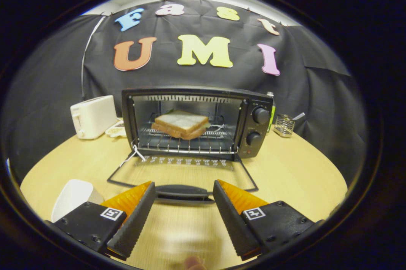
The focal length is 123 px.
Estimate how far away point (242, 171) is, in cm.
25.5
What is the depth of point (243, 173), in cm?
25.0
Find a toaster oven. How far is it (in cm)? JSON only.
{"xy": [197, 121], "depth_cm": 27.7}
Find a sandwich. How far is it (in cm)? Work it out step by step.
Position in the image: (181, 124)
Opposite edges: (155, 119), (206, 129)
Apparent size = sqrt((206 - 155)^2 + (129 - 119)^2) = 52 px
Actual size: about 12.4 cm
Depth = focal length * actual size / apparent size = 123 * 12.4 / 52 = 29.3 cm
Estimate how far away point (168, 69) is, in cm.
63.5
